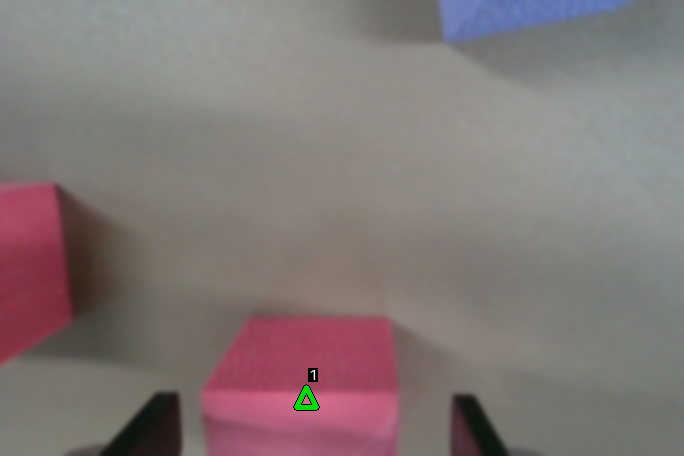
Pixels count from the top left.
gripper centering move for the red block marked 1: 0.001 m to the left, 0.020 m up.
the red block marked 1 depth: 0.136 m.
